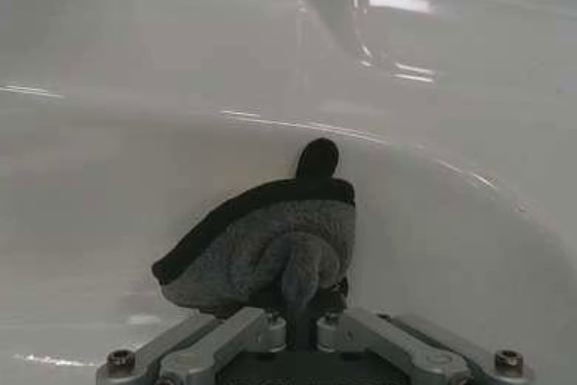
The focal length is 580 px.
Question: What's the z-distance of the small cloth towel from the camera?
Answer: ~195 mm

Question: How far should the jaws open to grab the small cloth towel?
Answer: ~45 mm

Question: What's the physical length of the small cloth towel?
Answer: ~68 mm

